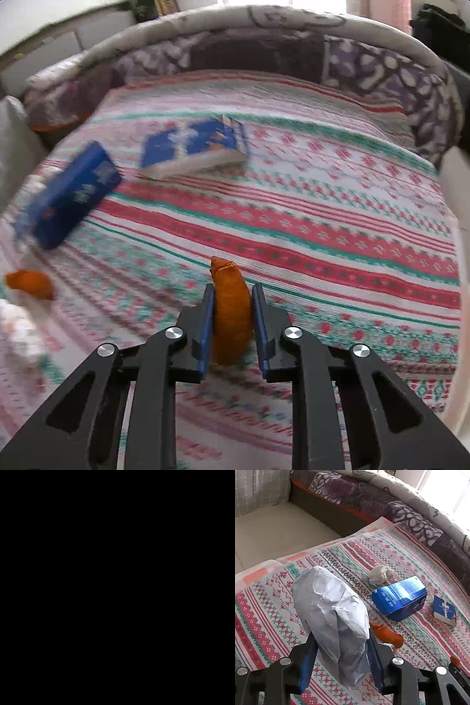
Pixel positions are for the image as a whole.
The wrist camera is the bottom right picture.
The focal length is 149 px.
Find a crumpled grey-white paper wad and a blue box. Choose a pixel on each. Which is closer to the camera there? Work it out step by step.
Crumpled grey-white paper wad: pixel (330, 611), depth ~ 9.6 cm
Blue box: pixel (400, 599), depth ~ 28.0 cm
Comparison: 9.6 < 28.0
Closer: crumpled grey-white paper wad
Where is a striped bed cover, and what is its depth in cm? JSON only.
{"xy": [260, 618], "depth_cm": 22.6}
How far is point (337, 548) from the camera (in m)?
0.362
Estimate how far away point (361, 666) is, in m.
0.103
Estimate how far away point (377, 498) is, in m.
0.576
